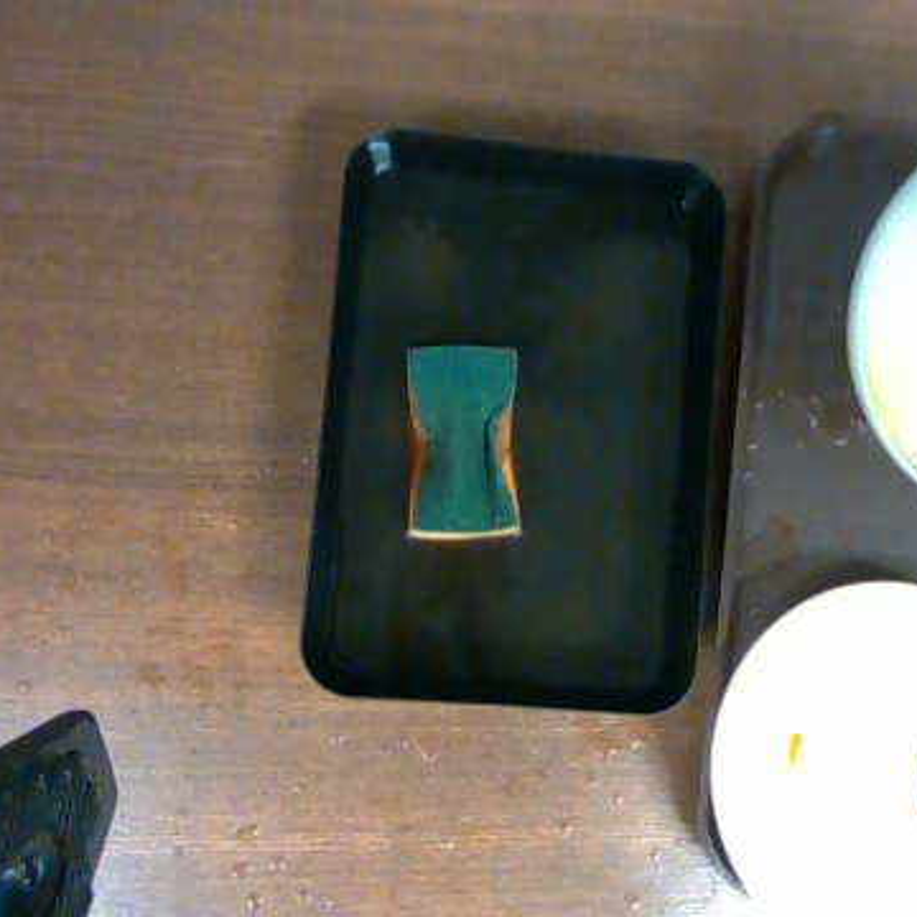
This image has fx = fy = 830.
[INFO] the green sponge actual length: 9.3 centimeters.
[INFO] the black tray located at (531,250) max extent: 28.1 centimeters.
[INFO] the green sponge est. width: 4.7 centimeters.
[INFO] breadth of the black tray located at (531,250): 20.1 centimeters.
